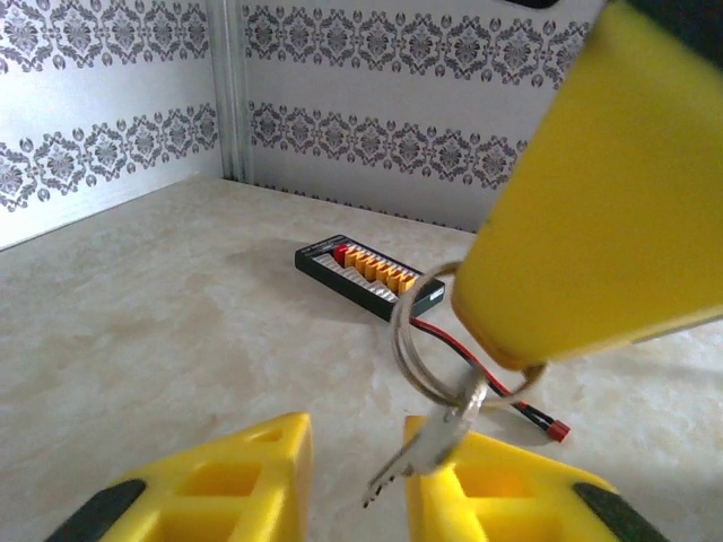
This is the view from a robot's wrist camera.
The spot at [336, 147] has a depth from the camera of 26.7 inches.
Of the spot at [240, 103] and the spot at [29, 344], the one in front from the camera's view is the spot at [29, 344].
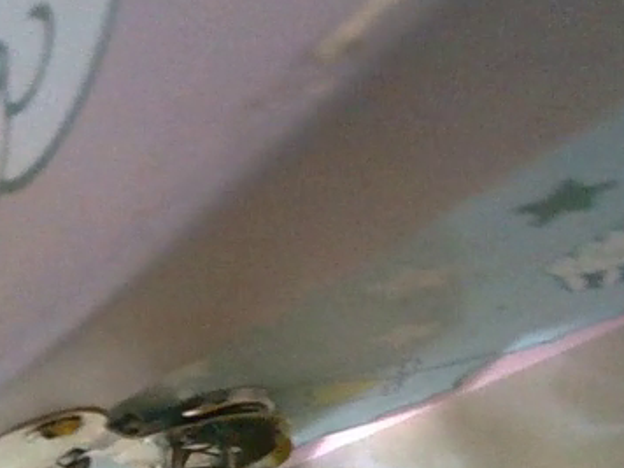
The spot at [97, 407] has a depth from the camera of 2.3 inches.
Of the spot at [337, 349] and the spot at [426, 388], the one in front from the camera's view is the spot at [337, 349].
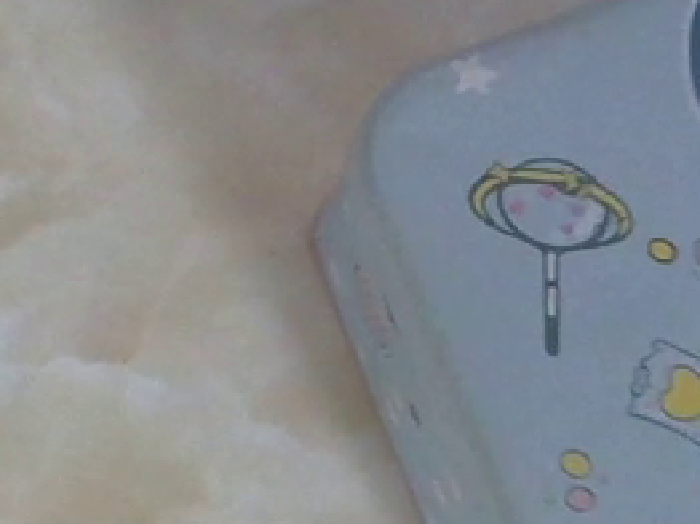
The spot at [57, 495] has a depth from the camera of 7.8 inches.
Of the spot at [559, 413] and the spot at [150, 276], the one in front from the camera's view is the spot at [559, 413].
